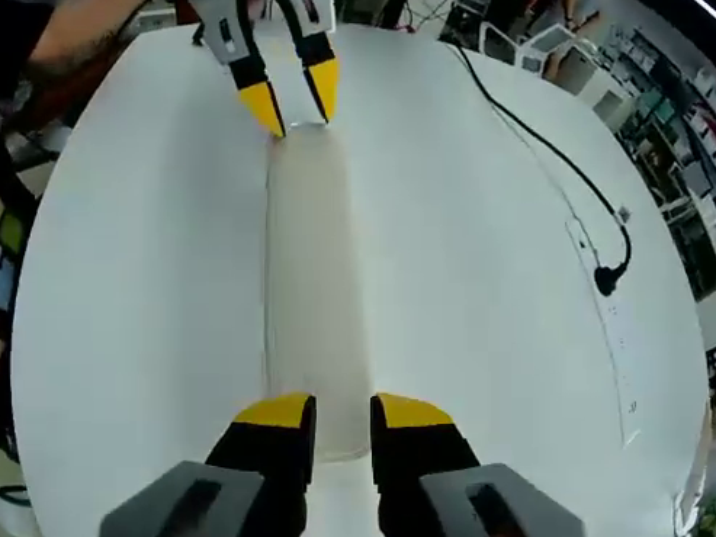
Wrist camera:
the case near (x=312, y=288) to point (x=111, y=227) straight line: 17.2 centimeters
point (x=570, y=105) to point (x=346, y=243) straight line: 77.9 centimeters
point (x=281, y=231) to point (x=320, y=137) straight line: 8.6 centimeters
